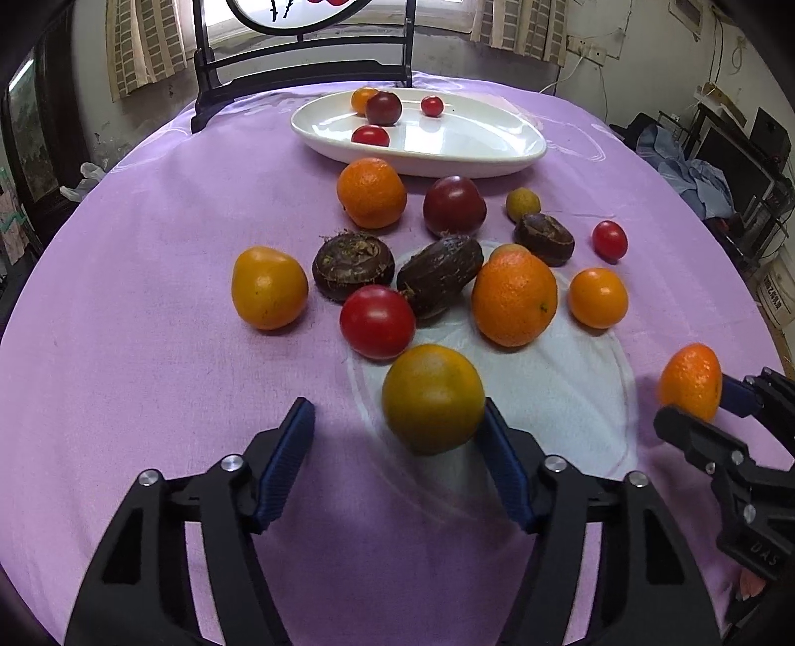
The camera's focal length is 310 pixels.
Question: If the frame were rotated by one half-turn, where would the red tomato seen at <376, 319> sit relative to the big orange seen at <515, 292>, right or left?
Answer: Right

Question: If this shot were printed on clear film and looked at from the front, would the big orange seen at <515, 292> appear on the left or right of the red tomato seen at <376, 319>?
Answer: Right

